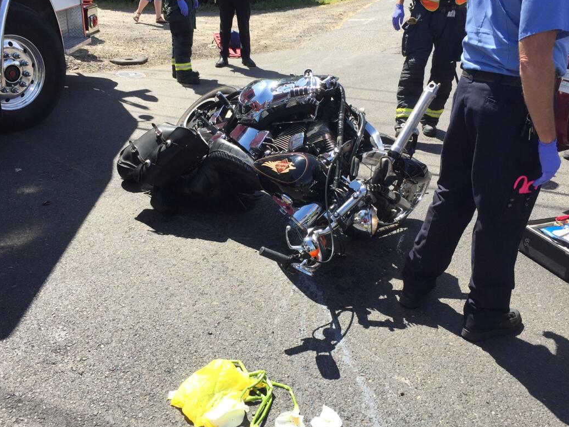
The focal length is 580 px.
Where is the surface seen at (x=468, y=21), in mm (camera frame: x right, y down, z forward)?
(910, -949, 2897)

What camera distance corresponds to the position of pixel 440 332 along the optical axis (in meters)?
3.31

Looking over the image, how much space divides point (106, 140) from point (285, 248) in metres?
2.70

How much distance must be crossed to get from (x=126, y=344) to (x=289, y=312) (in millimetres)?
952

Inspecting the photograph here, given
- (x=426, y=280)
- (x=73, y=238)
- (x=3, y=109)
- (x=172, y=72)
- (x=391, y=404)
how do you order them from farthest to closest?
(x=172, y=72) > (x=3, y=109) > (x=73, y=238) > (x=426, y=280) > (x=391, y=404)

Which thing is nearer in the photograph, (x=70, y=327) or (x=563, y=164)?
(x=70, y=327)

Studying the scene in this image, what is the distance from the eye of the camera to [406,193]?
403 cm

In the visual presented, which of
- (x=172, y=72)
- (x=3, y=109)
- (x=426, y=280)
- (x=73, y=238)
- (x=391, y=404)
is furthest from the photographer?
(x=172, y=72)

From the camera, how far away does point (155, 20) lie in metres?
12.9

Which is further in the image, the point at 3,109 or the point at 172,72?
the point at 172,72

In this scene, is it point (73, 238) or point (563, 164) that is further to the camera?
point (563, 164)

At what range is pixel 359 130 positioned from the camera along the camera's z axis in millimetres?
4107

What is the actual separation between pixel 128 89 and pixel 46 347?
523cm

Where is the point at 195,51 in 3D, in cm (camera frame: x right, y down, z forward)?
(-157, -288, 1027)

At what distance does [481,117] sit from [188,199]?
7.97ft

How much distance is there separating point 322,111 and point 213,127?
0.94m

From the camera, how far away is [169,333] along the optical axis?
10.4 ft

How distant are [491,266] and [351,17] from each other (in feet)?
45.1

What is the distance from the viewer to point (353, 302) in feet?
11.6

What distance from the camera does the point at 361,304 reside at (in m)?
3.54

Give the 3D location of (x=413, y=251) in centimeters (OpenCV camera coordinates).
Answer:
(76, 22, 340)

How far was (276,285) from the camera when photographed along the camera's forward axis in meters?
3.70

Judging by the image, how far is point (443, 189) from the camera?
126 inches
